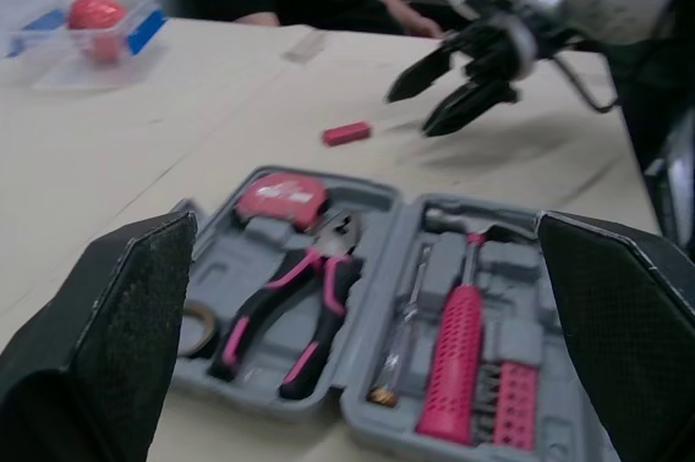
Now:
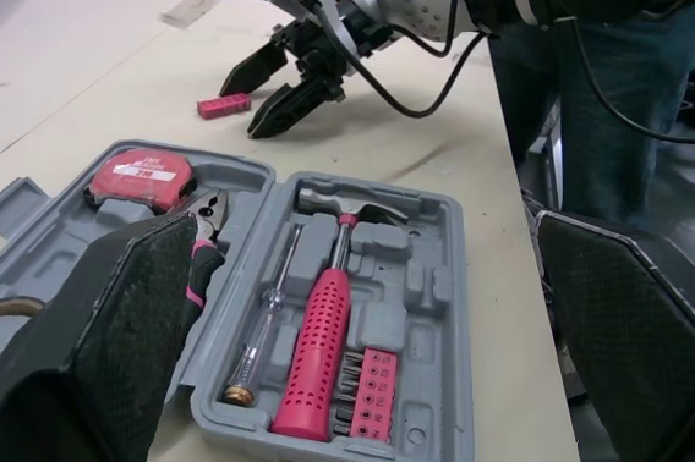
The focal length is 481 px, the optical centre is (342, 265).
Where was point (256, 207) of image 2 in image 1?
[387, 226]
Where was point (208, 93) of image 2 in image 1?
[333, 121]
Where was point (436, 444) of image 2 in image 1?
[579, 460]
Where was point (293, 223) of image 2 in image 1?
[422, 241]
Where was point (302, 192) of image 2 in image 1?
[429, 213]
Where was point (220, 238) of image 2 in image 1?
[355, 255]
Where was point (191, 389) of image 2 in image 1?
[340, 391]
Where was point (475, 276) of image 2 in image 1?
hidden
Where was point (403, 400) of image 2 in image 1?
[542, 415]
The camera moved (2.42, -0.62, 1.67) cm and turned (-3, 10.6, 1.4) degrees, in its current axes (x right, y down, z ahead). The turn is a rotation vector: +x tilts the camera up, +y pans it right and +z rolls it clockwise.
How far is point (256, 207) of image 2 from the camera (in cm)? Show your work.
Same point in image 1: (387, 226)
Lens distortion: small
With the camera's turn undone = (387, 226) rotated by (3, -10.6, -1.4) degrees = (296, 200)
Parallax in x = 296 - 256 = 40 px
Pixels from centre = 296 - 342 = -46 px
Depth = (focal length * move right - pixels from centre * move ahead) / parallax = (481 * 2.42 - (-46) * 1.67) / 40 = (1164.02 - (-76.82)) / 40 = 1240.84 / 40 = 31.0 cm
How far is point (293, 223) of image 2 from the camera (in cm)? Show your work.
Same point in image 1: (422, 241)
Lens distortion: small
With the camera's turn undone = (422, 241) rotated by (3, -10.6, -1.4) degrees = (332, 215)
Parallax in x = 332 - 293 = 39 px
Pixels from centre = 332 - 342 = -10 px
Depth = (focal length * move right - pixels from centre * move ahead) / parallax = (481 * 2.42 - (-10) * 1.67) / 39 = (1164.02 - (-16.7)) / 39 = 1180.72 / 39 = 30.3 cm
